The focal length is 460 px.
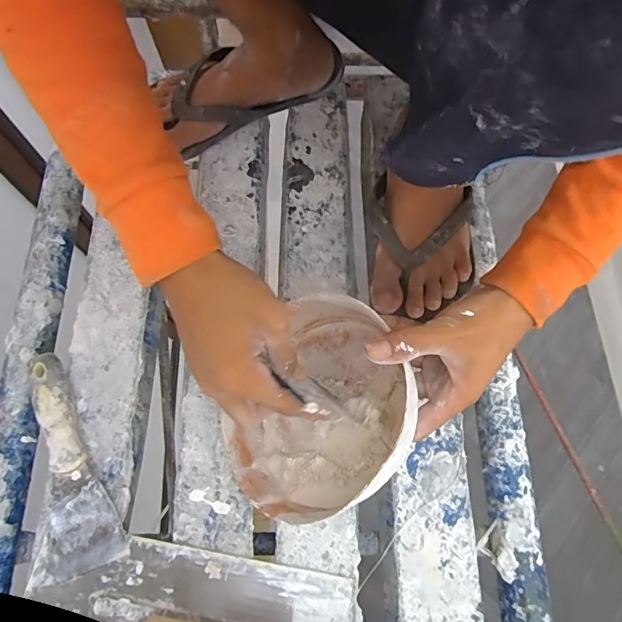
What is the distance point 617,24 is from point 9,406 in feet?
1.610

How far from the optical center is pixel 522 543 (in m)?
0.393

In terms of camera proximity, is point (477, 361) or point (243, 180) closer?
point (477, 361)

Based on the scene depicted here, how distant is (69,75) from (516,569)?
0.491 m

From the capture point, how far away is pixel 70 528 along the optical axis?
15.11 inches

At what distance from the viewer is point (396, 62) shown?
1.565ft

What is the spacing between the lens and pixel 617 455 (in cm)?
204.5

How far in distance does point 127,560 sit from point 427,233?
0.398m

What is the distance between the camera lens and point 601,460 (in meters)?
2.047

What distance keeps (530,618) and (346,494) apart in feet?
0.633

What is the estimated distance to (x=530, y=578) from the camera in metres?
0.384

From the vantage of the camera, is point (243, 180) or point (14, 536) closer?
point (14, 536)

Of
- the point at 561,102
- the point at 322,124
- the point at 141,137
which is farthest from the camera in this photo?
the point at 322,124

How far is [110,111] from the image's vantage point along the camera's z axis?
0.869 feet

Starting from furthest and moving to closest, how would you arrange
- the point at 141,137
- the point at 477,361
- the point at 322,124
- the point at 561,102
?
the point at 322,124 → the point at 477,361 → the point at 141,137 → the point at 561,102

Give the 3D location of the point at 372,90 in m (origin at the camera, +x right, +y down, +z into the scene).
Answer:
(0.077, -0.275, 0.569)

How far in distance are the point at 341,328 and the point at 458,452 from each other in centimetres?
15.9

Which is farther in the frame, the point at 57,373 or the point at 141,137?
the point at 57,373

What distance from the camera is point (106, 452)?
16.32 inches

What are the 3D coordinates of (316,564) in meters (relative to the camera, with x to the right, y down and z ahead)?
(0.005, 0.216, 0.388)

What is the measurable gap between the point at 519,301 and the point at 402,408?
11.8cm

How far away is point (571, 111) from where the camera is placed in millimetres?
165

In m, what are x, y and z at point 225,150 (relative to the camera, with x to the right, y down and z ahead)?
(-0.100, -0.188, 0.534)
